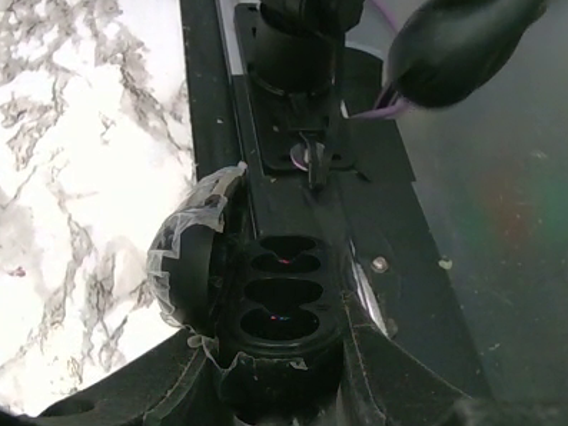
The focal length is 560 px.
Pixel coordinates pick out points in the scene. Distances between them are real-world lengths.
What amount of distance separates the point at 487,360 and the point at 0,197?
1.054ft

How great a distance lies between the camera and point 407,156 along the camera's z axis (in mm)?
434

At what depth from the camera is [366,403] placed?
75mm

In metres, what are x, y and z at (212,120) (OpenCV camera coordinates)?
(-0.054, -0.070, 0.431)

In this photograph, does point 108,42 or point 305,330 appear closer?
point 305,330

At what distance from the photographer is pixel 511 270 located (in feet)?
1.251

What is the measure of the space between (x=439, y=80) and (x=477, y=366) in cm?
29.9

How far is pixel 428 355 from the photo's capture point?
13.11 inches

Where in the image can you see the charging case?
[273,308]

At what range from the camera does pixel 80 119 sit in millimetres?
412

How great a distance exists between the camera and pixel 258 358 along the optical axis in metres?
0.095

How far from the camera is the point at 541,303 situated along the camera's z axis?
36.8cm

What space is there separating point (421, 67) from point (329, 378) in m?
0.056

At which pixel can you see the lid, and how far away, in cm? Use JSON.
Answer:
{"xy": [185, 265], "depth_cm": 9.5}

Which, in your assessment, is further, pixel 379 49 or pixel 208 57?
pixel 379 49

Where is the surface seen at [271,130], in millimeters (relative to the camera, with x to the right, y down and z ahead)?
(-9, -61, 420)

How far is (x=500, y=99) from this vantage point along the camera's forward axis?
49.6 centimetres

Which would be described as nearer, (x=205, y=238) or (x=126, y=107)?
(x=205, y=238)

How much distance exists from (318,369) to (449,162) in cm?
37.0
